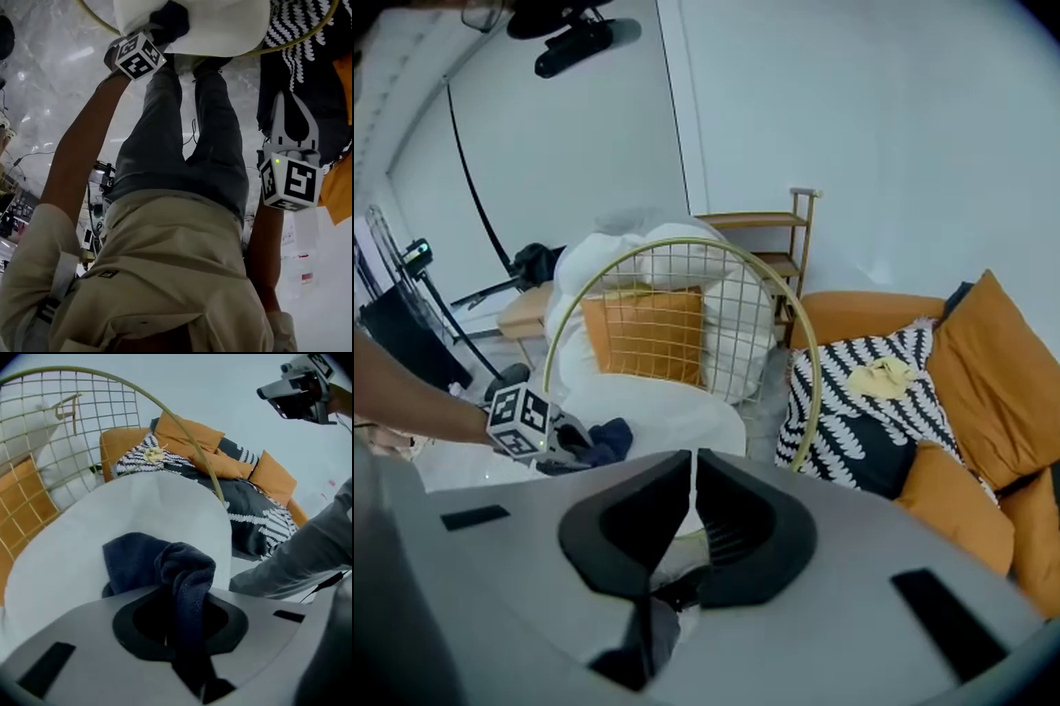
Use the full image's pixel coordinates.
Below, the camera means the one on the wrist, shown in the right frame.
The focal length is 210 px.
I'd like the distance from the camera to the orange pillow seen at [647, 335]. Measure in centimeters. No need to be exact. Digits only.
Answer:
66
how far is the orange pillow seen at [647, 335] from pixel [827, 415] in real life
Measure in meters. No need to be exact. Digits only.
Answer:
0.58
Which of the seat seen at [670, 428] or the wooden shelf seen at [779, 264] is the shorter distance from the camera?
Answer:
seat
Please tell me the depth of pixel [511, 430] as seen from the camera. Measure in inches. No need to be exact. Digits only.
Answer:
8
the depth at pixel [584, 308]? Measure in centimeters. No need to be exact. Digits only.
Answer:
63
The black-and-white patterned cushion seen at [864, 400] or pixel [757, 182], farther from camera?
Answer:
pixel [757, 182]
